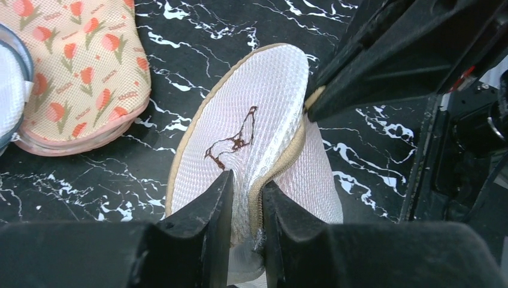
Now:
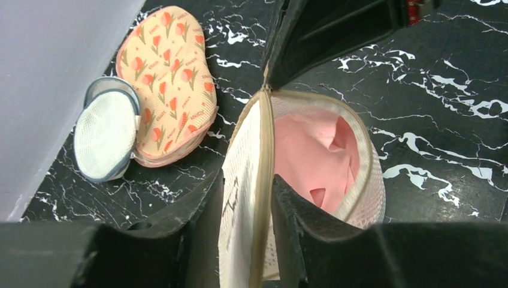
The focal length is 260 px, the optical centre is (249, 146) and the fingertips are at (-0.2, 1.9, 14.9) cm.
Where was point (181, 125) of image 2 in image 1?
[102, 105]
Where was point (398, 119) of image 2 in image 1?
[334, 129]
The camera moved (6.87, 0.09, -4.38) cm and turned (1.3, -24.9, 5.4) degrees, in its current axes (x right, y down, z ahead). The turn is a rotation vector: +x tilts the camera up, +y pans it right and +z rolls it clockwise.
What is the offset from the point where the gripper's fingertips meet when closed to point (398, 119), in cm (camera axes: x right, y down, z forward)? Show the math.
In image 1: (334, 129)
Lens distortion: small
Without the rotation = (334, 129) rotated by (-1.3, 24.9, -5.4) degrees = (488, 114)
Parallax in x = 488 - 398 = 90 px
Pixels from centre = 488 - 249 = 239 px
Depth = (focal length × move right - pixels from centre × move ahead) / parallax = (260 × 6.87 - 239 × (-4.38)) / 90 = (1786.2 - (-1046.82)) / 90 = 2833.02 / 90 = 31.5 cm
Right of the camera ≈ 18.2 cm
Down from the camera ≈ -3.4 cm
From the fingertips = (right, down, depth) - fingertips = (18.2, -3.4, 31.5) - (-0.2, 1.9, 14.9) = (18.4, -5.3, 16.6) cm
Would closing now pinch that exact spot? no
